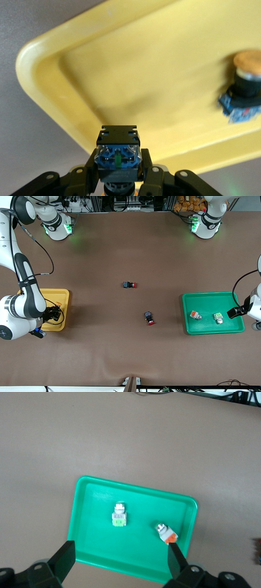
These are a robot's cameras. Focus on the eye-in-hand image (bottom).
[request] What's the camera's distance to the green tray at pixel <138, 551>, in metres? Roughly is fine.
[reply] 0.46 metres
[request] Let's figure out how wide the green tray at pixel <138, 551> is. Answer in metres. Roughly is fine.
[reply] 0.34 metres
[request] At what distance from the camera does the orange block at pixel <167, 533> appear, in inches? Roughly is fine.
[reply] 17 inches
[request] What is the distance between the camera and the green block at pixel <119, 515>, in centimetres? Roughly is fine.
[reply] 43 centimetres
